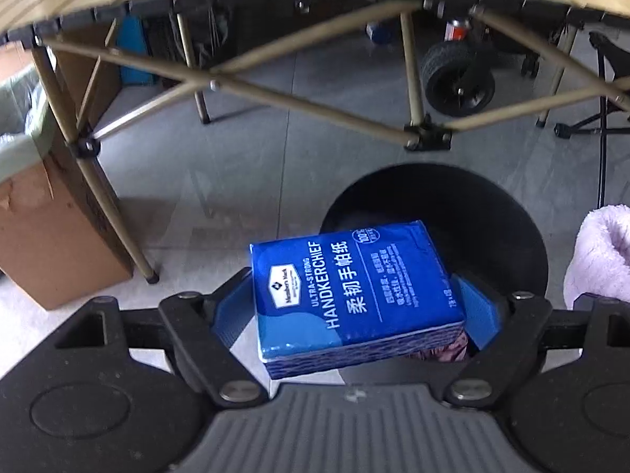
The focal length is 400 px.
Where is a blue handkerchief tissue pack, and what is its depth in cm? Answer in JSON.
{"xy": [350, 291], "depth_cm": 13.0}
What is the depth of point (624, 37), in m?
1.388
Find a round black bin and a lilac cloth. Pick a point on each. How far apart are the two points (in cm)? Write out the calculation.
Round black bin: at (466, 206), depth: about 44.9 cm
Lilac cloth: at (624, 264), depth: about 16.4 cm
Gap in the image plane: about 1.4 cm
Depth gap = 44.9 - 16.4 = 28.5 cm
Total distance = sqrt(gap in the image plane^2 + depth gap^2) = sqrt(1.4^2 + 28.5^2) = 28.5 cm
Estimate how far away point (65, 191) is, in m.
0.427
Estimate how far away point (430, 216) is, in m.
0.486
